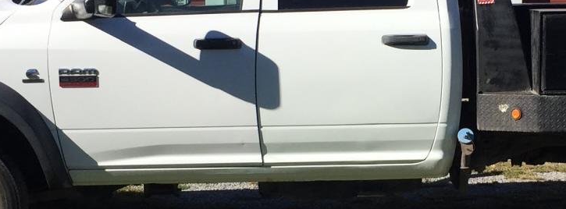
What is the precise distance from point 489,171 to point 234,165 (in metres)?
3.51

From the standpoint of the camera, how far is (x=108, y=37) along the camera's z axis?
524 centimetres

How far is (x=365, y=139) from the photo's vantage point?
528 centimetres

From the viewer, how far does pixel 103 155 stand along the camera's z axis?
17.7ft

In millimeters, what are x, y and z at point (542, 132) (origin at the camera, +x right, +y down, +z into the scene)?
(1336, 148, 5117)

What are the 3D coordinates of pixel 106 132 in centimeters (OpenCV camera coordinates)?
(-89, 14, 533)

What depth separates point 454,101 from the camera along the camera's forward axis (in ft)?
17.1

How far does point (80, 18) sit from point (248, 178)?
1.19 meters

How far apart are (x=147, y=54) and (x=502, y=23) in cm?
182

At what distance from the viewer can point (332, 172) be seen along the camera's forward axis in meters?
5.41

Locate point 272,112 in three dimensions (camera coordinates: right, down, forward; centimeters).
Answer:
(-5, 4, 524)

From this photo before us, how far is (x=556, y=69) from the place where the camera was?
5.03 meters

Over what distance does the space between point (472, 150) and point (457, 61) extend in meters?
0.50

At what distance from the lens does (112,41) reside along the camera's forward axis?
5.23m

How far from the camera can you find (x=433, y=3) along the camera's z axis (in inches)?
204

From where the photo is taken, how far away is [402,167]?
212 inches

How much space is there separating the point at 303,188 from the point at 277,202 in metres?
1.77

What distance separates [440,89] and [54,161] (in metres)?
2.00
